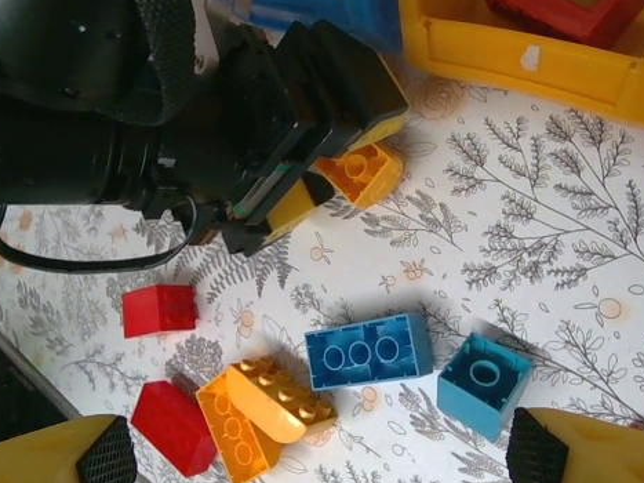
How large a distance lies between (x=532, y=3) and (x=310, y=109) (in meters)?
0.118

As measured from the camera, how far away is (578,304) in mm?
249

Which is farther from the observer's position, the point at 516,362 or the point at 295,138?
the point at 516,362

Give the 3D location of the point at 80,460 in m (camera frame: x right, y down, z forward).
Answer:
(-0.034, 0.031, 0.075)

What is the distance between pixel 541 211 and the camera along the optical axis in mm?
262

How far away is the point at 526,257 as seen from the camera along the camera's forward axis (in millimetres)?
263

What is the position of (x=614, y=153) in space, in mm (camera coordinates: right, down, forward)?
(134, -40, 247)

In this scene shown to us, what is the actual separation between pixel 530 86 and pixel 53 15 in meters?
0.194

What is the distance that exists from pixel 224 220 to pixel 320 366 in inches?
4.10

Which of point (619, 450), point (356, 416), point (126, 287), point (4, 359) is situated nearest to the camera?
point (619, 450)

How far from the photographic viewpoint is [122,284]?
426 mm

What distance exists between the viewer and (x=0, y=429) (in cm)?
45.2

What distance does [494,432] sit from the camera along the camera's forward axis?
24.4 cm

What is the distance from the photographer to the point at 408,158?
303 mm

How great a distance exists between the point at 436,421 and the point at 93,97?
0.223m

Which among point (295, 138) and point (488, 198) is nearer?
point (295, 138)

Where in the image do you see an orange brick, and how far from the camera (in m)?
(361, 169), 0.292 m

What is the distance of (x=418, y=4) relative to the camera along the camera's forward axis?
248mm
